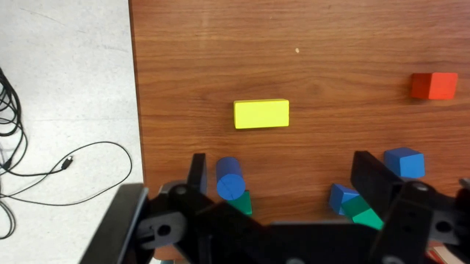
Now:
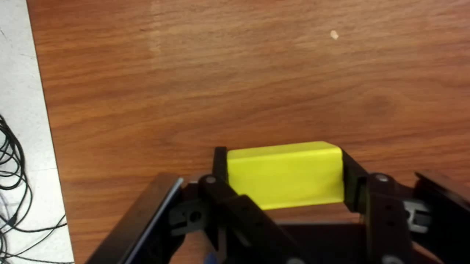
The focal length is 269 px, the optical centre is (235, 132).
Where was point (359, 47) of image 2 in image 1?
[308, 58]
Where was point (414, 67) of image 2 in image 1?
[334, 72]
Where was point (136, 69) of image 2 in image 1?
[190, 56]
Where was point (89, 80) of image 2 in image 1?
[163, 59]
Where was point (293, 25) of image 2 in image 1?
[277, 43]
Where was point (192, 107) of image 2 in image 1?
[219, 80]
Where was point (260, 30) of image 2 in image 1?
[260, 43]
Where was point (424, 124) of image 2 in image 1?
[335, 101]
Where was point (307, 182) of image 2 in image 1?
[275, 122]
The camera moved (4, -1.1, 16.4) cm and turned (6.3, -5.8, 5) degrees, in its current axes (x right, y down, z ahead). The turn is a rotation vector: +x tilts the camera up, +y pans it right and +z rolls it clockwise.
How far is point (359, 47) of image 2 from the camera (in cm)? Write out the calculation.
Match in image 1: (308, 58)
Lens distortion: small
With the camera's turn undone = (308, 58) rotated by (-6.3, 5.8, -5) degrees = (330, 80)
Disparity in y = 80 − 47 = 33 px
Pixels from centre = 80 − 132 = -52 px
Depth = (focal length × move down − pixels from centre × move ahead) / disparity = (269 × (-1.1) − (-52) × 16.4) / 33 = (-295.9 − (-852.8)) / 33 = 556.9 / 33 = 16.9 cm
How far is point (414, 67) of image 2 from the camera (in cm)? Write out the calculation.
Match in image 1: (334, 72)
Lens distortion: small
With the camera's turn undone = (334, 72) rotated by (-6.3, 5.8, -5) degrees = (359, 91)
Disparity in x = 359 − 414 = -55 px
Pixels from centre = 359 − 235 = 124 px
Depth = (focal length × move right − pixels from centre × move ahead) / disparity = (269 × 4 − 124 × 16.4) / (-55) = (1076 − 2033.6) / (-55) = -957.6 / (-55) = 17.4 cm
